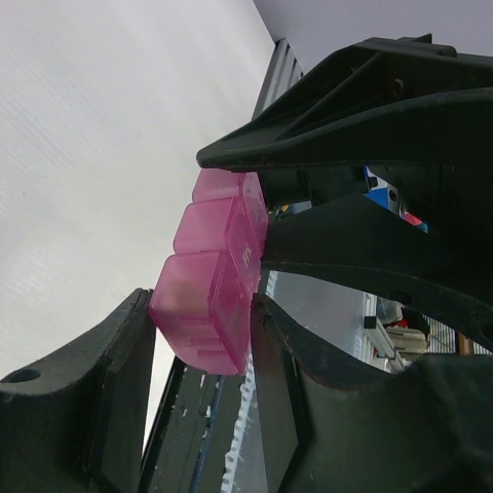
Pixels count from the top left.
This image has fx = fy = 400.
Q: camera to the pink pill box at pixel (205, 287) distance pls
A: The pink pill box at pixel (205, 287) appears at a camera distance of 12.0 cm.
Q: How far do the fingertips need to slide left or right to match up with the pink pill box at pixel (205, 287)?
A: Measured sideways from the fingers, the position of the pink pill box at pixel (205, 287) is 0.2 cm right.
